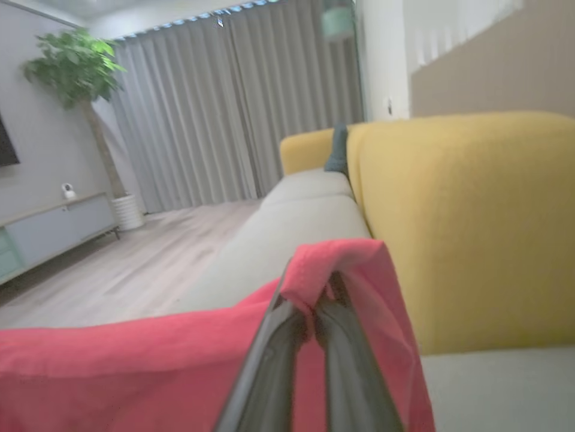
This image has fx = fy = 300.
Prompt: Estimate the camera's range to the TV cabinet at column 14, row 239. I need it in m.
Response: 2.10

Prompt: How far from the camera would you say the surface at column 135, row 85 is, in m?
Response: 3.80

Prompt: What's the additional depth of the surface at column 90, row 129 compared with the surface at column 76, row 38, in m?
Response: 0.58

Prompt: How much distance lies between the surface at column 27, row 64 and the TV cabinet at column 14, row 239, point to point, in m?
Response: 1.72

